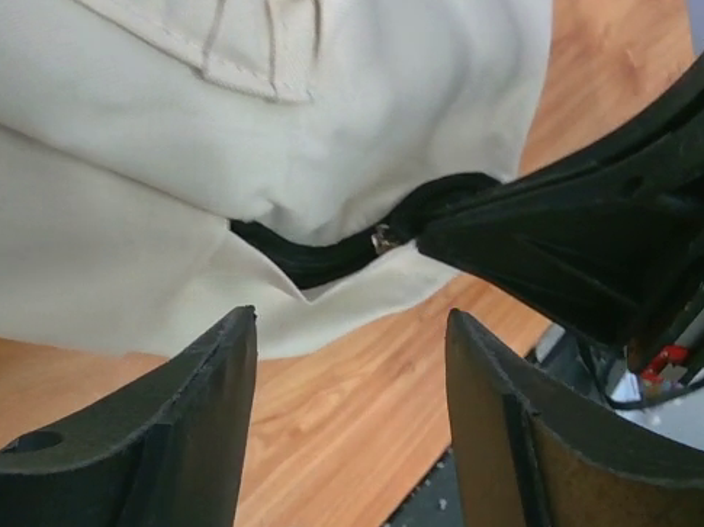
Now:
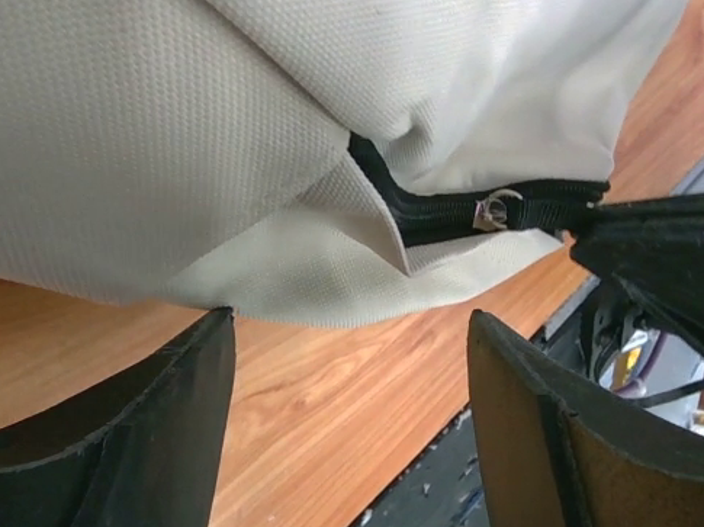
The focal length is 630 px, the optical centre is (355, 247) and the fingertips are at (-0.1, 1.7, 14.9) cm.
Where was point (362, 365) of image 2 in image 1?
[347, 395]
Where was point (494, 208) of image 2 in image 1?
[387, 235]
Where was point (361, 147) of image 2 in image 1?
[243, 226]
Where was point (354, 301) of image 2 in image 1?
[300, 331]
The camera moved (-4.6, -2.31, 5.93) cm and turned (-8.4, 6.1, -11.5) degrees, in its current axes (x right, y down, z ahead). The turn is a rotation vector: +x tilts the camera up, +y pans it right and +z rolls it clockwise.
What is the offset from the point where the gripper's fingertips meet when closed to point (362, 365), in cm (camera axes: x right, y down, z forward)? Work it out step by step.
Match in image 1: (347, 395)
Lens distortion: small
With the camera's turn undone = (347, 395) rotated by (8.4, -6.1, 11.5) degrees = (261, 290)
Disparity in x = 261 - 362 = -101 px
Pixels from centre = 261 - 355 = -94 px
Depth = (focal length * move right - pixels from centre * move ahead) / disparity = (630 * (-4.6) - (-94) * 5.93) / (-101) = (-2898 - (-557.42)) / (-101) = -2340.58 / (-101) = 23.2 cm
Right of the camera = (x - centre x) * depth / focal length = (362 - 355) * 23.2 / 630 = 0.3 cm
Down from the camera = (y - centre y) * depth / focal length = (365 - 247) * 23.2 / 630 = 4.3 cm
From the fingertips = (right, down, depth) - fingertips = (0.3, 4.3, 23.2) - (-0.1, 1.7, 14.9) = (0.4, 2.6, 8.3) cm
Between the fingers? no
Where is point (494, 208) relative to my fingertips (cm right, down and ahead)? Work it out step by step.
Match in image 1: (387, 235)
Lens distortion: small
With the camera's turn undone = (387, 235) rotated by (8.4, -6.1, 11.5) degrees = (331, 142)
Disparity in x = 331 - 494 = -163 px
Pixels from centre = 331 - 355 = -24 px
Depth = (focal length * move right - pixels from centre * move ahead) / disparity = (630 * (-4.6) - (-24) * 5.93) / (-163) = (-2898 - (-142.32)) / (-163) = -2755.68 / (-163) = 16.9 cm
Right of the camera = (x - centre x) * depth / focal length = (494 - 355) * 16.9 / 630 = 3.7 cm
Down from the camera = (y - centre y) * depth / focal length = (208 - 247) * 16.9 / 630 = -1.0 cm
From the fingertips = (right, down, depth) - fingertips = (3.7, -1.0, 16.9) - (-0.1, 1.7, 14.9) = (3.8, -2.7, 2.0) cm
Between the fingers? no
